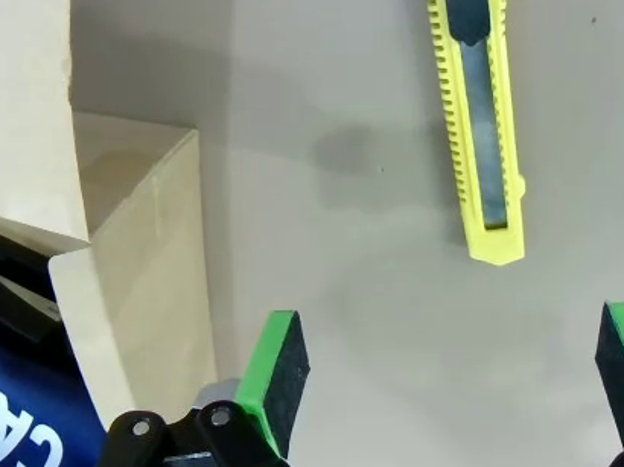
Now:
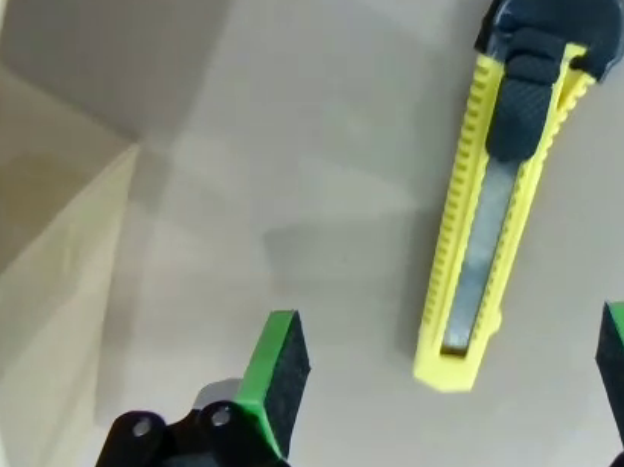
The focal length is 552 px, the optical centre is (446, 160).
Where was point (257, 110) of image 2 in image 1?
[277, 68]
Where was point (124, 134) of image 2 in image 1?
[182, 126]
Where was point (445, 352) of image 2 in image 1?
[488, 226]
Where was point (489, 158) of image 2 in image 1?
[459, 45]
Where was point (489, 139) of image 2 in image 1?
[452, 29]
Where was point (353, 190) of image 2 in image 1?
[369, 108]
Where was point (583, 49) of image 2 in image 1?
out of view
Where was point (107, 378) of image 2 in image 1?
[223, 352]
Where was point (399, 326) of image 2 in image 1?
[445, 216]
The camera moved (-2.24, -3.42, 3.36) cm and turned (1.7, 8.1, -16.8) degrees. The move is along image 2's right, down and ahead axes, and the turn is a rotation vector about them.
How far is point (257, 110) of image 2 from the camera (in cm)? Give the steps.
Same point in image 1: (277, 68)
Lens distortion: too large to triangulate
Depth ≈ 15.3 cm
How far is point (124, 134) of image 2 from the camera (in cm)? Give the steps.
Same point in image 1: (182, 126)
Lens distortion: too large to triangulate
Depth ≈ 15.5 cm
